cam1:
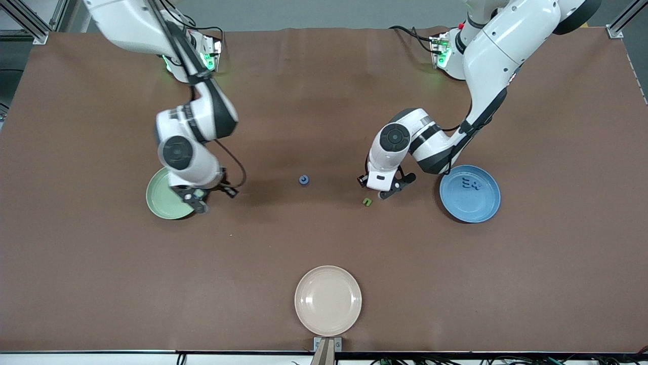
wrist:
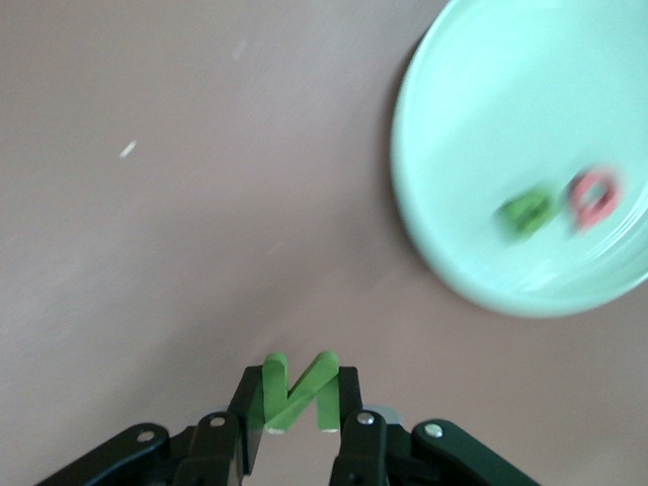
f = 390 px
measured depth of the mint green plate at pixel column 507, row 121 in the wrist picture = 228 millimeters
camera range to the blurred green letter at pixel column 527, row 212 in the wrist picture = 235 millimeters
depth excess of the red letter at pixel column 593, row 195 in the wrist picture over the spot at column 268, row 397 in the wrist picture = 90 millimeters
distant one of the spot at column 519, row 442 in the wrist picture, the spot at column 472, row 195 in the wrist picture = the spot at column 519, row 442 in the wrist picture
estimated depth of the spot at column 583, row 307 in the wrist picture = 238 millimeters
